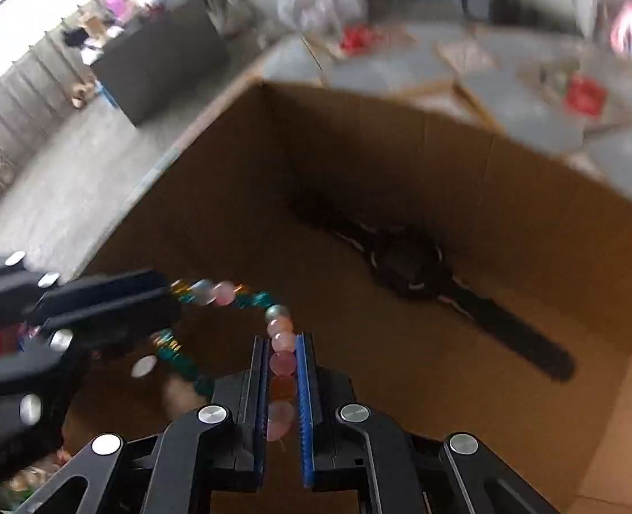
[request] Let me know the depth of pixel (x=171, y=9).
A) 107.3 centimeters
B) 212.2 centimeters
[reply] A
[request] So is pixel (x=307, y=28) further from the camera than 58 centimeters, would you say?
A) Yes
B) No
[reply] A
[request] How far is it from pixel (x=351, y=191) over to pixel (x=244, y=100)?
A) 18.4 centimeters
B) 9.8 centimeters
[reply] B
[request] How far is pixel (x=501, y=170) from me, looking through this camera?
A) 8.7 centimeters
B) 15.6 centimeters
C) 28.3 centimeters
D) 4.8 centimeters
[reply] B
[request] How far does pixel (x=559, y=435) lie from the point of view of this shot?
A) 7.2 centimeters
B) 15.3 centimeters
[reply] B
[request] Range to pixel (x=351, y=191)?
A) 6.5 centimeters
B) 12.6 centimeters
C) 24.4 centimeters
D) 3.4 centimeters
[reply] C
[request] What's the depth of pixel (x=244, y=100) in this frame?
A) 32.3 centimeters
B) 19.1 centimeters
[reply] B
